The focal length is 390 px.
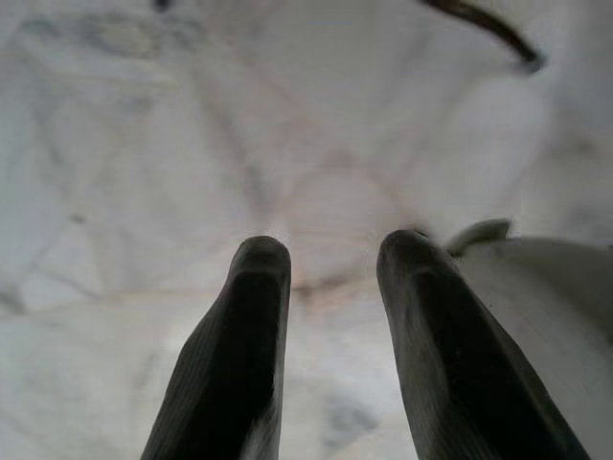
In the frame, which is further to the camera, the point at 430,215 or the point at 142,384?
the point at 142,384

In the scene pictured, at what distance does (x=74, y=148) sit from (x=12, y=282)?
1.054 feet

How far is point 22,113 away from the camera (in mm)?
799

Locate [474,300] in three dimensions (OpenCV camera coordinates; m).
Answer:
(0.030, 0.013, 0.070)

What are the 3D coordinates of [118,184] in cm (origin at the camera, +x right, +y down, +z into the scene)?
(-37.8, -8.6, 76.8)

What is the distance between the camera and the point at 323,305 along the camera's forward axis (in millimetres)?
675

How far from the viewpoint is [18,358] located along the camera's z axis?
832 millimetres

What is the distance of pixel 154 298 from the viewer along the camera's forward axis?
0.765 meters

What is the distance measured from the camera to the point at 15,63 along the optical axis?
31.33 inches

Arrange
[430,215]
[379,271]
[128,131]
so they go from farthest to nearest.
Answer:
1. [128,131]
2. [430,215]
3. [379,271]

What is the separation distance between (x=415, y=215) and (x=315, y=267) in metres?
0.189

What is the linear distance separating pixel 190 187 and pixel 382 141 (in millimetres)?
364

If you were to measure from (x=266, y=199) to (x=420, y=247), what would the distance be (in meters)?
0.613

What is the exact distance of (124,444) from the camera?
2.611 ft

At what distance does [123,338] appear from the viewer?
78.2 centimetres

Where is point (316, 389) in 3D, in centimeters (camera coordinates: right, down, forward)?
(1.4, 28.7, 68.9)

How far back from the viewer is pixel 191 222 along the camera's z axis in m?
0.738

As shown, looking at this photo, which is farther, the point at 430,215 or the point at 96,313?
the point at 96,313

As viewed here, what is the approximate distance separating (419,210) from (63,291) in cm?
72.8

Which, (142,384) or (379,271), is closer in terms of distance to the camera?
(379,271)

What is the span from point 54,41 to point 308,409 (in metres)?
0.873

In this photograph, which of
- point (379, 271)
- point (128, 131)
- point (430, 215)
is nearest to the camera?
point (379, 271)

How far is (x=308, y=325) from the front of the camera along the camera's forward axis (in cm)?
68.3
